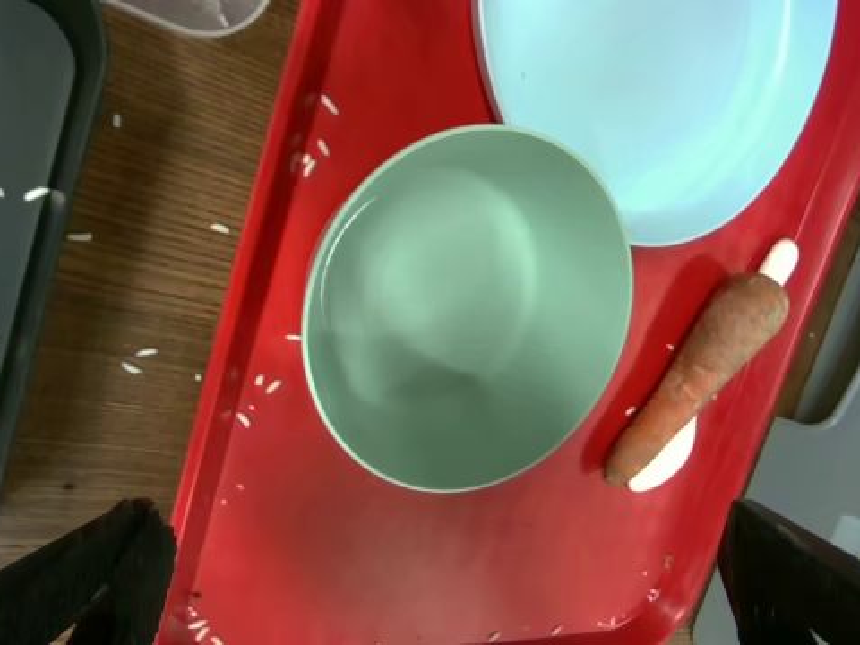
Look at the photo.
What direction should the gripper shift laterally to get farther from the tray seen at (328, 558)?
A. left
B. right
B
moving the pale blue plate seen at (667, 83) right: does that increase its distance from the gripper?
A. No
B. Yes
B
To bring the tray seen at (328, 558) over to the pale blue plate seen at (667, 83), does the robot need to move it down or up in the image?
A. down
B. up
B
